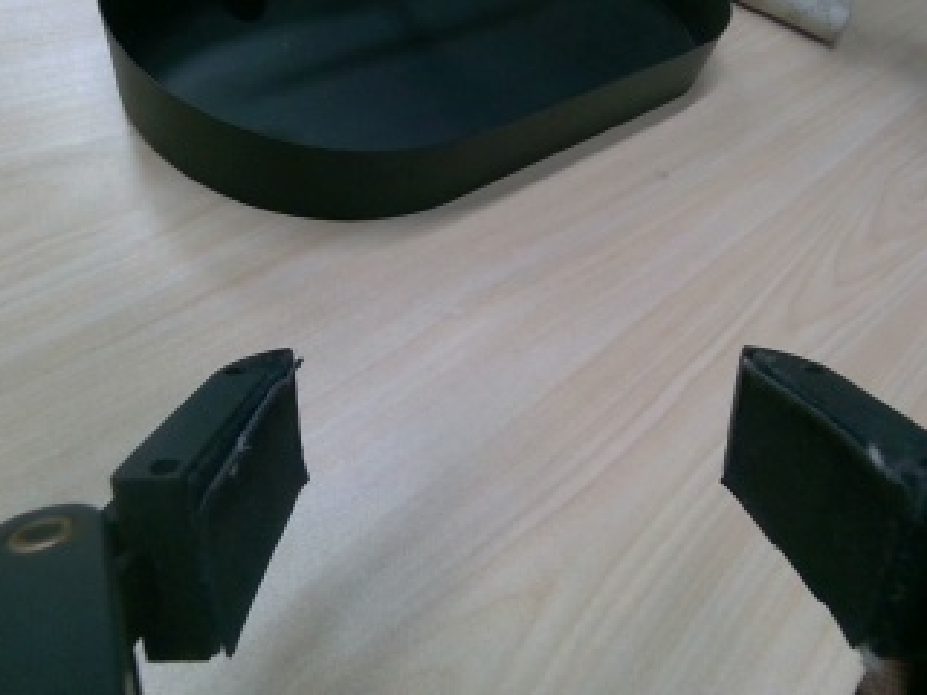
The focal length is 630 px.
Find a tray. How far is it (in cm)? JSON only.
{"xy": [349, 108], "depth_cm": 24.1}
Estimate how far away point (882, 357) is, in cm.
23.1
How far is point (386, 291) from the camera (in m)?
0.20
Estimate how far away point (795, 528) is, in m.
0.08
